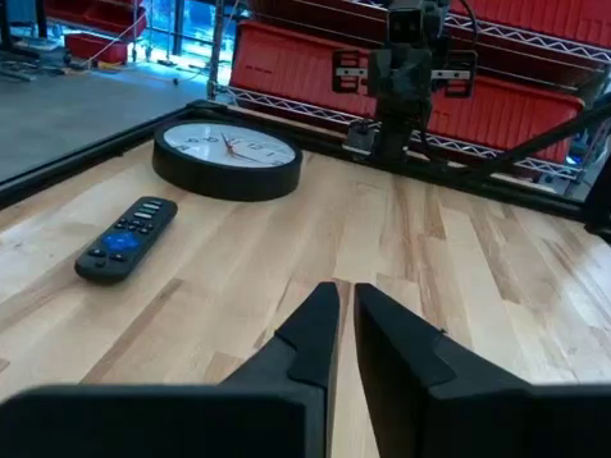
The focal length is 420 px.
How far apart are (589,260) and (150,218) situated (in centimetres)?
60.3

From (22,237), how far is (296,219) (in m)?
0.29

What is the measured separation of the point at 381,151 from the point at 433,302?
0.41m

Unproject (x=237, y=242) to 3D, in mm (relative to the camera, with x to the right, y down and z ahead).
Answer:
(-72, 14, 439)

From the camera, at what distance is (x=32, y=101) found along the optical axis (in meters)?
3.04

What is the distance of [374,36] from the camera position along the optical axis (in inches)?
34.72

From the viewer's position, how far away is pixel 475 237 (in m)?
0.59

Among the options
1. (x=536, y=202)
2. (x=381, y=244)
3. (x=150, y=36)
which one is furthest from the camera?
(x=150, y=36)

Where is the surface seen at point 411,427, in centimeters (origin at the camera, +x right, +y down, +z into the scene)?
(1.6, 3.0, 6.2)

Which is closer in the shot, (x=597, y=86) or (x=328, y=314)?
(x=328, y=314)

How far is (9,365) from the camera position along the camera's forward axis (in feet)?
0.85

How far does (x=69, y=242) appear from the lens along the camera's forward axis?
0.39 meters

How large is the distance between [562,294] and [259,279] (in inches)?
14.42

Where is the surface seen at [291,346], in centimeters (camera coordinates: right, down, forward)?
(-0.2, 2.0, 7.1)

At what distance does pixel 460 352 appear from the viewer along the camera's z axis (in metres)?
0.07

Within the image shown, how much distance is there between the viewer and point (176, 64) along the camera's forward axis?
169.21 inches

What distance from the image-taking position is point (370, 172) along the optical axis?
74.9 cm

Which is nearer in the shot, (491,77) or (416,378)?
(416,378)

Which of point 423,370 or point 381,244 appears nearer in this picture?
point 423,370

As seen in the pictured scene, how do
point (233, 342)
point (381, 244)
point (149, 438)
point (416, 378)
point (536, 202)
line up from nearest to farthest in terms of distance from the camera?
point (149, 438) < point (416, 378) < point (233, 342) < point (381, 244) < point (536, 202)

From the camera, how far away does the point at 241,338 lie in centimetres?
32.1

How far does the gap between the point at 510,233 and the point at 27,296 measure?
608mm

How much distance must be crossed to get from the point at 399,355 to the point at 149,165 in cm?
57.2
